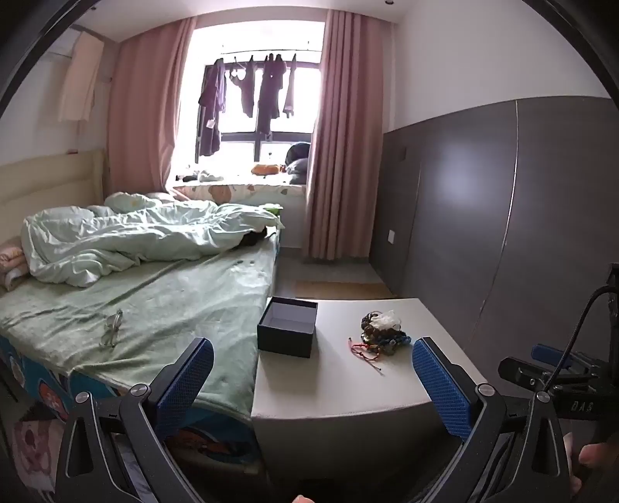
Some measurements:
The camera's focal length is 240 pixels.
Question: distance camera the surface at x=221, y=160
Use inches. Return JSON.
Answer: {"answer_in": 99.9}

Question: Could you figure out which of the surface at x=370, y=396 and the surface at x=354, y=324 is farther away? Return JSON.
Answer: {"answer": "surface at x=354, y=324"}

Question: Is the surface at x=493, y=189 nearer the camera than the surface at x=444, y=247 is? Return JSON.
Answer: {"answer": true}

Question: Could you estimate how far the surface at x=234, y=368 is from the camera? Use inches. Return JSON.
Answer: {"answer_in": 14.9}

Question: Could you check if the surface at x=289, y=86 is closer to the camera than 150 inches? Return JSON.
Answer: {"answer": true}

